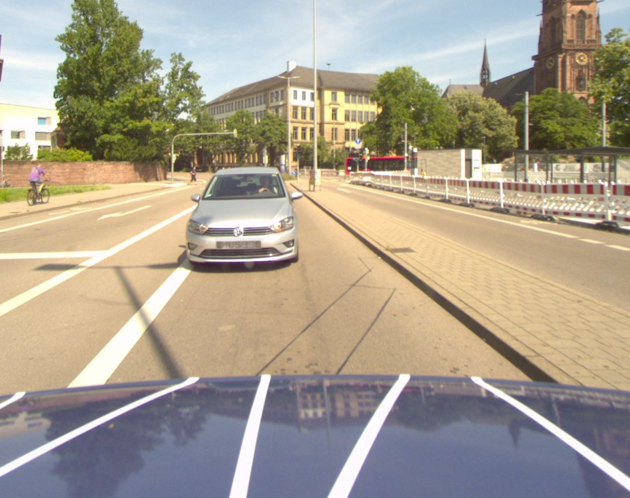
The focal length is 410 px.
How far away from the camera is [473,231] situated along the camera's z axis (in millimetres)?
11162

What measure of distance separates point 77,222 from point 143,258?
278 inches

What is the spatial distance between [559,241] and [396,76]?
236 ft

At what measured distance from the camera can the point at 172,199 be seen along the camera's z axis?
2240cm

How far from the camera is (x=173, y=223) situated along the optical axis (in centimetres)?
1253

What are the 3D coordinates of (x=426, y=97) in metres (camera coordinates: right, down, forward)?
(19.62, -26.95, 72.14)

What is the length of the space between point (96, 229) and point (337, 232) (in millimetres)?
6979

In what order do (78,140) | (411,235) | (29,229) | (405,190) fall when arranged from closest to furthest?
(411,235) → (29,229) → (405,190) → (78,140)

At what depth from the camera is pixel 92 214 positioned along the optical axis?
15.3m

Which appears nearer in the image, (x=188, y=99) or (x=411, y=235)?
(x=411, y=235)

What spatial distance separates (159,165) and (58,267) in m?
43.8

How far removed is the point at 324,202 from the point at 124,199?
12.5 meters

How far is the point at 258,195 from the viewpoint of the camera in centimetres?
839

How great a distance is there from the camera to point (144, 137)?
4168 cm

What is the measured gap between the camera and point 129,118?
44620mm

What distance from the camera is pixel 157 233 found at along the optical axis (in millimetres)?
10567

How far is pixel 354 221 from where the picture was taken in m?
11.5

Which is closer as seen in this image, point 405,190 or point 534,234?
point 534,234

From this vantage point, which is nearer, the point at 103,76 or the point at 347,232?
the point at 347,232

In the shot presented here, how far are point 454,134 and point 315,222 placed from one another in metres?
75.4

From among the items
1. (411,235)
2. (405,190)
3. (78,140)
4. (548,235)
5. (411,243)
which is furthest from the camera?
(78,140)

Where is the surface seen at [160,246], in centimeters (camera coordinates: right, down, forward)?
(-343, -5, 886)

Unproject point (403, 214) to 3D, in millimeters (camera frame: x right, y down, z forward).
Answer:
(2936, -1258, 14553)
